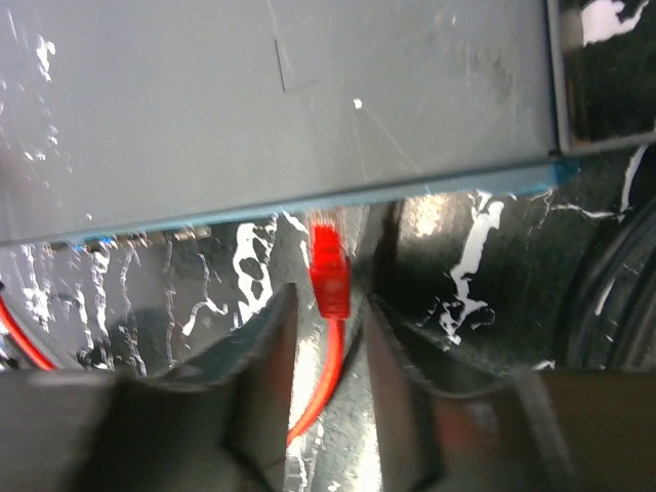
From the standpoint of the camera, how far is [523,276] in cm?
11.8

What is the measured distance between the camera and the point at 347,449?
0.179m

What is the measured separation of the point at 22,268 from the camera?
0.400 m

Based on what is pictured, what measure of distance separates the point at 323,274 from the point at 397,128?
5.6cm

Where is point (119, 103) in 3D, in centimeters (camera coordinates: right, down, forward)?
(-7.8, -5.4, 14.6)

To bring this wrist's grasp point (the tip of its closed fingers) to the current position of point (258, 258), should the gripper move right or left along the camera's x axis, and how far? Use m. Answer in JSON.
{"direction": "left", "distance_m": 0.032}

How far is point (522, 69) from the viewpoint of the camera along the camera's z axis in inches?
2.69

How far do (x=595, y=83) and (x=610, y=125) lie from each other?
0.036ft

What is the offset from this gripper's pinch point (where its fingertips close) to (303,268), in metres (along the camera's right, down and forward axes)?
(-0.010, -0.012, 0.020)

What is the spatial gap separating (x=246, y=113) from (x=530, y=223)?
8.5cm

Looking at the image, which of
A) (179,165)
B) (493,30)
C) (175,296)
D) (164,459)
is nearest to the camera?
(164,459)

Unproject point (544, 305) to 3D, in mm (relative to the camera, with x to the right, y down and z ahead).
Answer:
(62, 16, 116)

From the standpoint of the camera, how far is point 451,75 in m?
0.075

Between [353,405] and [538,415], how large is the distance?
0.148 m

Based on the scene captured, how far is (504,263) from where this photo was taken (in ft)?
0.394

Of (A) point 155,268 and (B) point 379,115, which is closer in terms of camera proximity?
(B) point 379,115

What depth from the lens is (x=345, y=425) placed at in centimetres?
17.6

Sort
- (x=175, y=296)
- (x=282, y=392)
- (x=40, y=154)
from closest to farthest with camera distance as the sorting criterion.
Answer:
1. (x=282, y=392)
2. (x=40, y=154)
3. (x=175, y=296)

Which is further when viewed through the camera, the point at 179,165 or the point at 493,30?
the point at 179,165

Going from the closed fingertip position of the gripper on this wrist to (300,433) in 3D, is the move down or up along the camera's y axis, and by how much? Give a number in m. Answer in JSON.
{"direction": "down", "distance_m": 0.070}

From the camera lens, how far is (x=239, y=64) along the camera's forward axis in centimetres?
10.6

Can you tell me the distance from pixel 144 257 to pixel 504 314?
0.212 m

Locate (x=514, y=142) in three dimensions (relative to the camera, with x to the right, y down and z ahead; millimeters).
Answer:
(33, -19, 72)

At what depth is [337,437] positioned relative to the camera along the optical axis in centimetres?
18.1

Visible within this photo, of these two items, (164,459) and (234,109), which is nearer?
(164,459)

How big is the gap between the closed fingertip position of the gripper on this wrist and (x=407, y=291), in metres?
0.030

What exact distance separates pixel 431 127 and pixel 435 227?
0.055 metres
